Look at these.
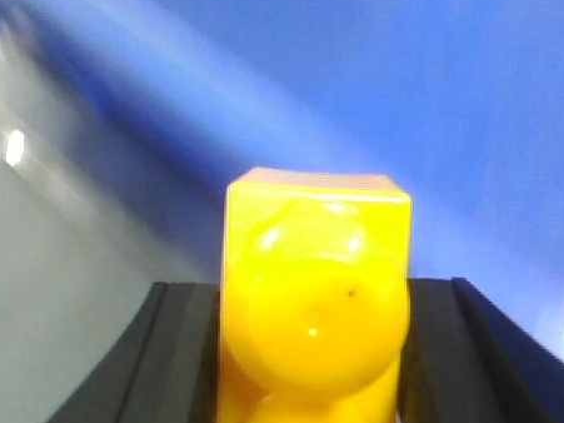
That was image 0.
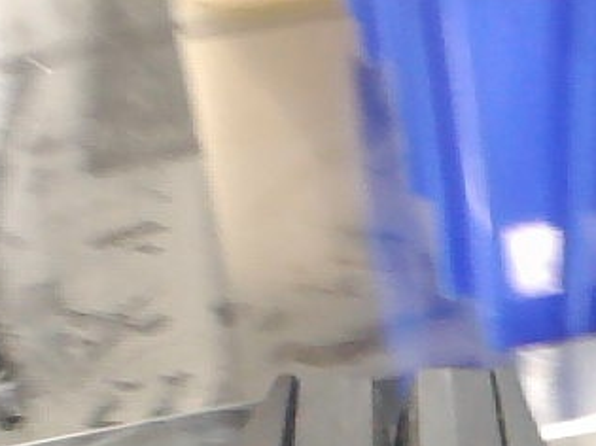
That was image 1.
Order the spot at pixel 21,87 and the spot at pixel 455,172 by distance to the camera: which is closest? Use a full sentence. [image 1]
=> Of the spot at pixel 21,87 and the spot at pixel 455,172, the lower depth value goes to the spot at pixel 455,172.
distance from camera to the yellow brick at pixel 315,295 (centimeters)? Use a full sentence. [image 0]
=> The depth of the yellow brick at pixel 315,295 is 8.8 cm.
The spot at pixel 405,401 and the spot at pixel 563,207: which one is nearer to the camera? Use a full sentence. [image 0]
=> In the depth comparison of the spot at pixel 405,401 and the spot at pixel 563,207, the closer one is the spot at pixel 405,401.
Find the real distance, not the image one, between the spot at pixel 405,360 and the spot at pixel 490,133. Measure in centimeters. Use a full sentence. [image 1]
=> Between the spot at pixel 405,360 and the spot at pixel 490,133, the distance is 9.7 cm.
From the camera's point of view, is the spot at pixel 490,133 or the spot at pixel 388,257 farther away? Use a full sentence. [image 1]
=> Given the spot at pixel 388,257 and the spot at pixel 490,133, the farther one from the lens is the spot at pixel 388,257.
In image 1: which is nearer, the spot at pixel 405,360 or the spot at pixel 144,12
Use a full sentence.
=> Of the spot at pixel 405,360 and the spot at pixel 144,12, the one in front from the camera's view is the spot at pixel 405,360.
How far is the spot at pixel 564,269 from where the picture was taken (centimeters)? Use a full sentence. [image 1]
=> The range from the camera to the spot at pixel 564,269 is 29.1 cm.
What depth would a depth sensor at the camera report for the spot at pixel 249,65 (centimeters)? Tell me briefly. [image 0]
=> The depth of the spot at pixel 249,65 is 38.5 cm.
